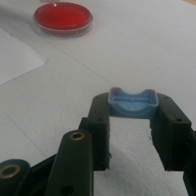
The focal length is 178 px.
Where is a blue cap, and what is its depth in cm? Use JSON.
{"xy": [131, 102], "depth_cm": 8.3}
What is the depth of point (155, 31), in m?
0.269
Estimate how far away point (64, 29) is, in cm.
22.3
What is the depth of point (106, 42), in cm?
23.4
